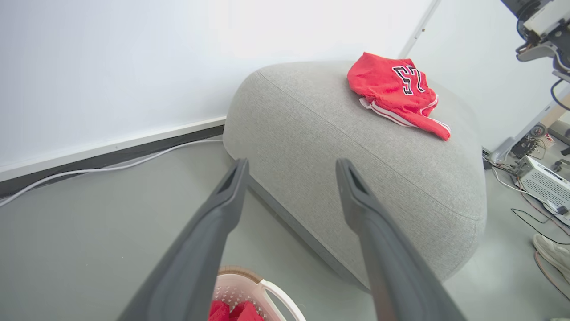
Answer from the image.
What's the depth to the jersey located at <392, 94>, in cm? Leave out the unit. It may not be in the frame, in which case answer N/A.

38

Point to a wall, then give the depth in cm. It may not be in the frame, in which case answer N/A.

<111, 67>, 38 centimetres

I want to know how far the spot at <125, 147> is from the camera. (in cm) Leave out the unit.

48

